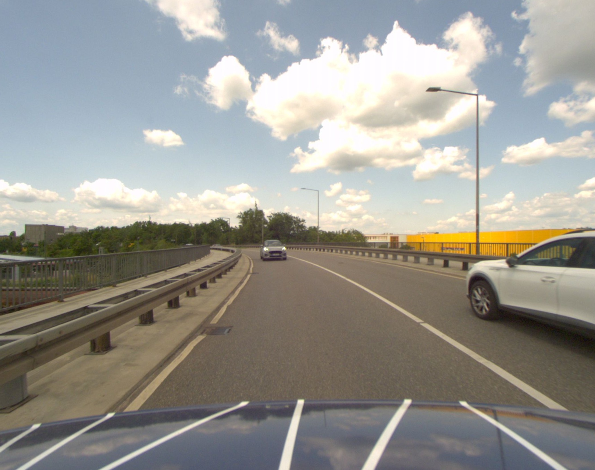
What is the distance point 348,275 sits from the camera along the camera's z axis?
44.0 feet

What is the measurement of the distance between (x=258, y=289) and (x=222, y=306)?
2.95m

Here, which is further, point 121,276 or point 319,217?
point 319,217

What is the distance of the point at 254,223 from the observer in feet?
260

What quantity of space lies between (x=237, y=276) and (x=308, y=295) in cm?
552

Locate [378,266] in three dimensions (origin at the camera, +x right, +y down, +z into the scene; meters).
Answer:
(4.34, 1.71, 16.83)

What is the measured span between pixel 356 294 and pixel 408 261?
9.39 metres

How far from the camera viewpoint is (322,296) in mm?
8822

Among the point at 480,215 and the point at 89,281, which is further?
the point at 480,215

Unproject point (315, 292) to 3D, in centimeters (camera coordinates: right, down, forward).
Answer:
(57, 175, 950)

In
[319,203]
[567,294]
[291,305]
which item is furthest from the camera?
[319,203]

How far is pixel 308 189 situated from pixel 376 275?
32719 millimetres

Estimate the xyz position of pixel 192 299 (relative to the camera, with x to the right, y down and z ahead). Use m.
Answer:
(-2.63, 1.64, 7.97)

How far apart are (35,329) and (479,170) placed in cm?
1769

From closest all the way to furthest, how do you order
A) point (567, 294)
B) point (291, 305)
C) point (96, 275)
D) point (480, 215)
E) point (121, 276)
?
point (567, 294) < point (291, 305) < point (96, 275) < point (121, 276) < point (480, 215)

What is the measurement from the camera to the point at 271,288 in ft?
35.5

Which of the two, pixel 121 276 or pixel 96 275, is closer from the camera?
pixel 96 275

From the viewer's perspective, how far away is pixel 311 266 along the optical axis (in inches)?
724

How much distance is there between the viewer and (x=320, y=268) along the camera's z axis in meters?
17.2

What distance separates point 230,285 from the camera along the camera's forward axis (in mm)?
11324

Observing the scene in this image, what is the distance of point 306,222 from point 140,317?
72340 millimetres

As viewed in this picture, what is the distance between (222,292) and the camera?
9.75 metres

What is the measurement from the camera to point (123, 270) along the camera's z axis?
33.2 ft
